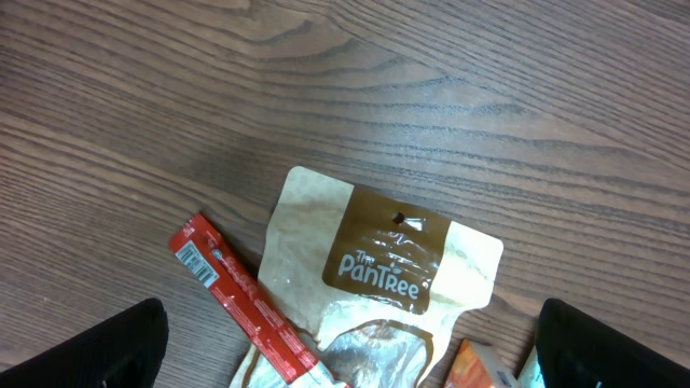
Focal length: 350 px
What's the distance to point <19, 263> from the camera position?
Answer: 241 mm
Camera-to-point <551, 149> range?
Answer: 233 mm
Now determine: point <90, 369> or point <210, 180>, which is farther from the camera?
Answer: point <210, 180>
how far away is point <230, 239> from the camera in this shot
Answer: 240 mm
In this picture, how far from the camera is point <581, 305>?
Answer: 252 mm
